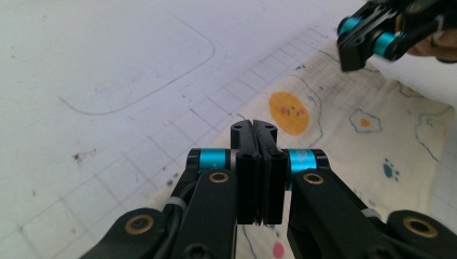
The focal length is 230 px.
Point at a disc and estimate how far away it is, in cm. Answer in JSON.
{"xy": [291, 112], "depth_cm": 19.9}
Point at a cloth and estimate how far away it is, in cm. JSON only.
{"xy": [376, 140], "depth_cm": 20.0}
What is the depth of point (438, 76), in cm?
29.0
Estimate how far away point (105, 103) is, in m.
0.170
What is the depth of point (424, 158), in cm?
19.8
